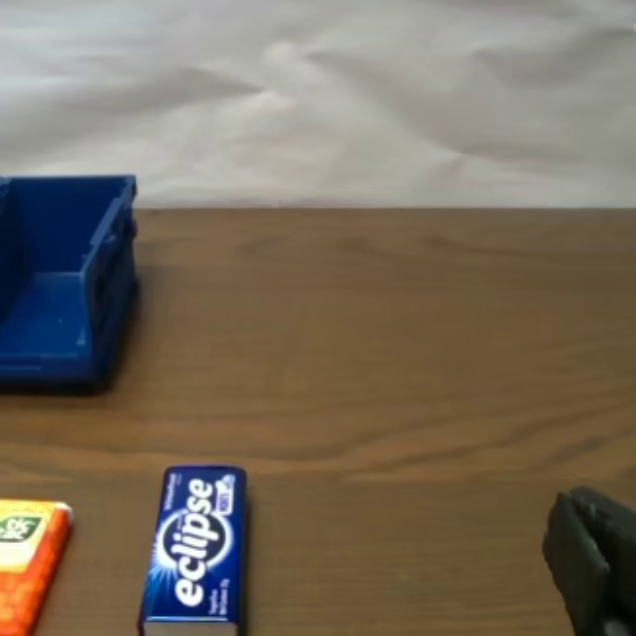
Say whether the blue pack at pixel x=193, y=588 is less than 0.3 metres from the pincer tips. Return a boolean.
=> True
How far forward is the orange box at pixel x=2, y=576, measured from the fingertips along where the gripper points? [m] Number only.
=> 0.098
In this camera frame, is the orange box above or below where the gripper is pointing, i.e. should it move up or down?
=> down
Compute the lateral displacement of the orange box from the center of the fingertips. [m] Number only. Count left as positive.
=> +0.106
